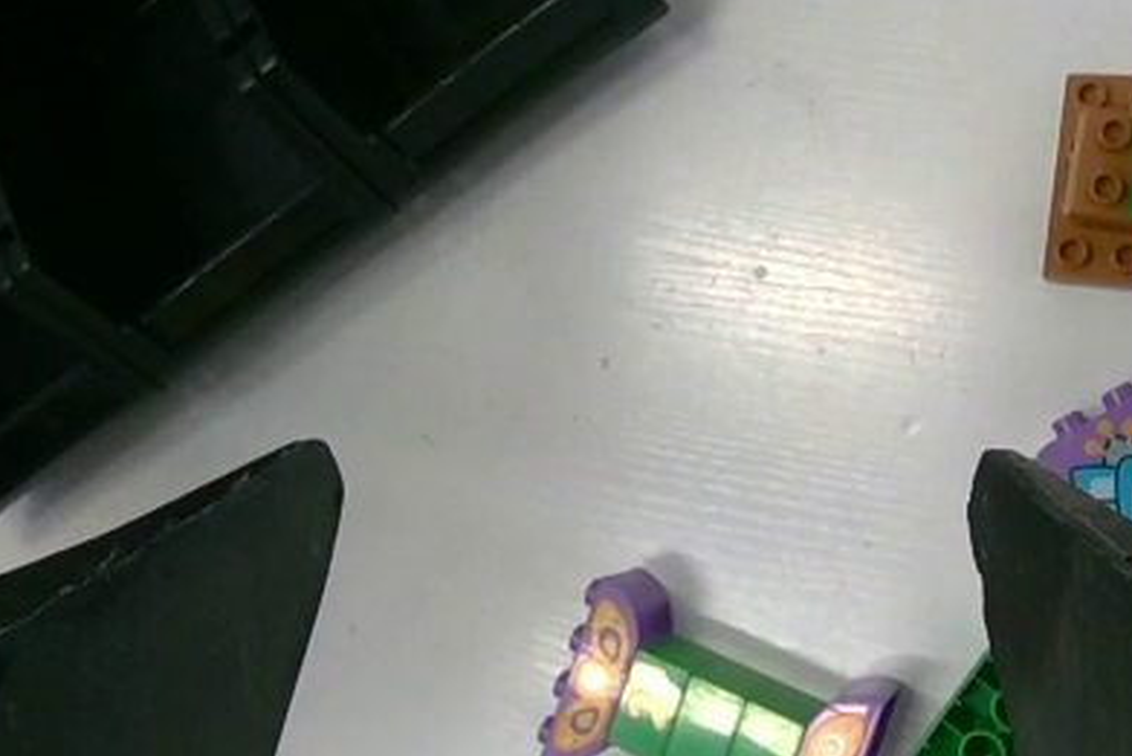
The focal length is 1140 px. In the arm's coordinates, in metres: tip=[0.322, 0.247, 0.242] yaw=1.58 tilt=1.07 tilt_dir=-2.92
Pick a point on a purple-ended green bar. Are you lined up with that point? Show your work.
Purple-ended green bar: at (716, 725)
Where the gripper would land if it went straight down: (946, 495)
Gap right in the image ≈ -0.066 m
Gap up in the image ≈ -0.069 m
Image right, in the arm's axes = (cos(yaw), sin(yaw)) = (cos(1.58), sin(1.58)) = (-0.009, 1.000)
Image up, in the arm's axes = (-sin(yaw), cos(yaw)) = (-1.000, -0.009)
Move = gap right × image right + gap up × image up = -0.066 × (-0.009, 1.000) + (-0.069) × (-1.000, -0.009) = (0.070, -0.065) m
Goal = tip + move = (0.322, 0.247) + (0.070, -0.065) = (0.392, 0.182) m
Length of the move = √(0.070² + (-0.065)²) = 0.096 m
Lined up (within 0.02 m)? 0.096 ≥ 0.02, so no
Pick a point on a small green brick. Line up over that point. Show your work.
Small green brick: at (980, 742)
Where the gripper would land if it went straight down: (946, 495)
Gap right in the image ≈ 0.010 m
Gap up in the image ≈ -0.071 m
Image right, in the arm's axes = (cos(yaw), sin(yaw)) = (cos(1.58), sin(1.58)) = (-0.009, 1.000)
Image up, in the arm's axes = (-sin(yaw), cos(yaw)) = (-1.000, -0.009)
Move = gap right × image right + gap up × image up = 0.010 × (-0.009, 1.000) + (-0.071) × (-1.000, -0.009) = (0.071, 0.011) m
Goal = tip + move = (0.322, 0.247) + (0.071, 0.011) = (0.393, 0.258) m
Length of the move = √(0.071² + 0.011²) = 0.072 m
Lined up before the move (within 0.02 m)? 0.072 ≥ 0.02, so no
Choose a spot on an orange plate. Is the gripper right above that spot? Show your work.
Orange plate: at (1104, 256)
Where the gripper would land if it went straight down: (946, 495)
Gap right in the image ≈ 0.052 m
Gap up in the image ≈ 0.071 m
Image right, in the arm's axes = (cos(yaw), sin(yaw)) = (cos(1.58), sin(1.58)) = (-0.009, 1.000)
Image up, in the arm's axes = (-sin(yaw), cos(yaw)) = (-1.000, -0.009)
Move = gap right × image right + gap up × image up = 0.052 × (-0.009, 1.000) + 0.071 × (-1.000, -0.009) = (-0.071, 0.051) m
Goal = tip + move = (0.322, 0.247) + (-0.071, 0.051) = (0.251, 0.298) m
Length of the move = √((-0.071)² + 0.051²) = 0.087 m
Lined up (within 0.02 m)? 0.087 ≥ 0.02, so no
